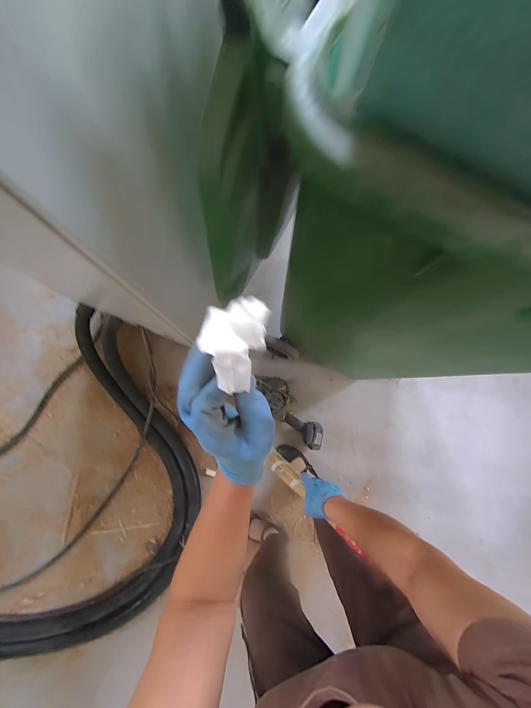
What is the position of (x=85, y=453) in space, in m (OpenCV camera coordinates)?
(-0.826, 0.458, 1.130)

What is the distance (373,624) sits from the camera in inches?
18.47

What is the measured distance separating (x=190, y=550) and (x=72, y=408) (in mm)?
1124

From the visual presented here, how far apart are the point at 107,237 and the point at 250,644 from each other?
877 mm

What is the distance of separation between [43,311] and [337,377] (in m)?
1.487

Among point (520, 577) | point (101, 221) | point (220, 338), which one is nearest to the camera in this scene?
point (220, 338)

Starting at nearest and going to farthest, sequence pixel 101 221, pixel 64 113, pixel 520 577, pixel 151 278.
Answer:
pixel 64 113, pixel 101 221, pixel 151 278, pixel 520 577

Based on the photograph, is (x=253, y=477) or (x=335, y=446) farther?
(x=335, y=446)

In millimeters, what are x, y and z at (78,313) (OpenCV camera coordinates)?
(-769, -165, 1015)

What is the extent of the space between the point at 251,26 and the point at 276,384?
102.1cm

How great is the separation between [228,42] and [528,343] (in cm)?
58.8

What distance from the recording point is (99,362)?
1.102 meters

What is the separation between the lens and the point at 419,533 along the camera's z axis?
1138 mm

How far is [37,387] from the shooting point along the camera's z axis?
43.81 inches

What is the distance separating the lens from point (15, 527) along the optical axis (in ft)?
3.468

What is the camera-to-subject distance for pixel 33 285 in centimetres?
113.1

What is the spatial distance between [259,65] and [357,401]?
119.7cm

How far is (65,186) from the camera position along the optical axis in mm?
279

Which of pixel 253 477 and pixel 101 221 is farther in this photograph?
pixel 101 221

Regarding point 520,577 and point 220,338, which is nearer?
point 220,338

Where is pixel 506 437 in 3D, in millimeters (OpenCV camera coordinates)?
(1259, 437, 1289)

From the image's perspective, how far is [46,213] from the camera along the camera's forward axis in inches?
10.69

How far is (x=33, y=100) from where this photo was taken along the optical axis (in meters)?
0.232
